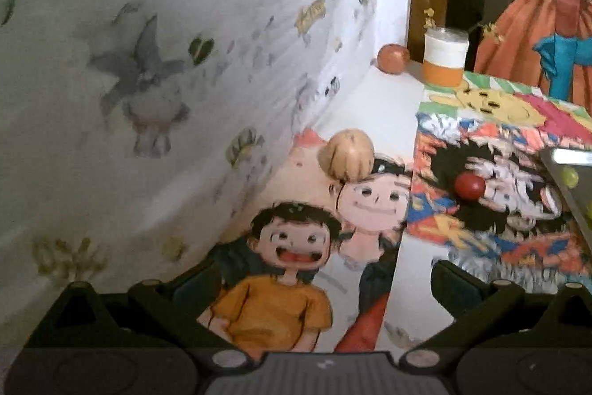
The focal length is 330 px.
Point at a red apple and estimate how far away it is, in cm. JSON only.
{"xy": [469, 186], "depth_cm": 30.5}
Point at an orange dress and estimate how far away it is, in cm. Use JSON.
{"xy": [558, 6], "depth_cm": 62.3}
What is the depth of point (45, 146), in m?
0.089
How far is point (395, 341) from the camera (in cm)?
19.4
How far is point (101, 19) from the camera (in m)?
0.096
